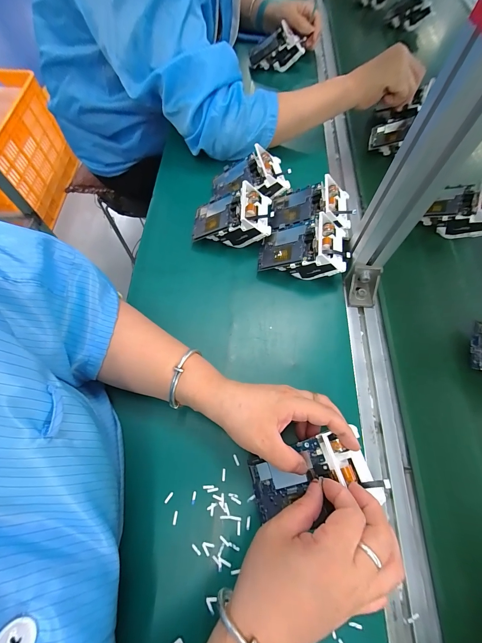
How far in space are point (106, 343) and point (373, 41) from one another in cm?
107.0

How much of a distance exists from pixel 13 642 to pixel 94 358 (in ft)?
0.60

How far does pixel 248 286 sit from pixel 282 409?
205 millimetres

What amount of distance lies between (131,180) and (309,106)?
1.719 ft

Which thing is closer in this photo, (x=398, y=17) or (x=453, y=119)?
(x=453, y=119)

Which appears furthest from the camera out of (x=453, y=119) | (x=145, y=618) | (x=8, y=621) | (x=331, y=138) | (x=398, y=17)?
(x=398, y=17)

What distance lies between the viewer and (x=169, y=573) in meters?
0.26

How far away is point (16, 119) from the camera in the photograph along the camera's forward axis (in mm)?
1163

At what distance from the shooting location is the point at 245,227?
371mm

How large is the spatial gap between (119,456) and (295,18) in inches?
34.72

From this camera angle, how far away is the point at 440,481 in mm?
329

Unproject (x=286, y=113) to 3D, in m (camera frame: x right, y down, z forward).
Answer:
(0.075, -0.341, 0.450)

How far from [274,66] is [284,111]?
0.26m

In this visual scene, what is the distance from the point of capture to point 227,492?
282 mm

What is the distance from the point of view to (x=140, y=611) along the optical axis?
9.75 inches

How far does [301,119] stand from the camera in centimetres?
45.7

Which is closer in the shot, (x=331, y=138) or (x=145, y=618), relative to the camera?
(x=145, y=618)

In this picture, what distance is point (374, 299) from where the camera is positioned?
0.37m

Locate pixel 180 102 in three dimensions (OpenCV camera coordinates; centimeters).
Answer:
(-9.3, -33.5, 42.3)

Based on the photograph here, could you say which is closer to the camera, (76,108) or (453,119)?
(453,119)

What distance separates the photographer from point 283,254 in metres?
0.37

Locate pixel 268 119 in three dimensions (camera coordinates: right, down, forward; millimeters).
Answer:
(44, -316, 431)

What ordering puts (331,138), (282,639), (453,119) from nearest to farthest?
(282,639) < (453,119) < (331,138)
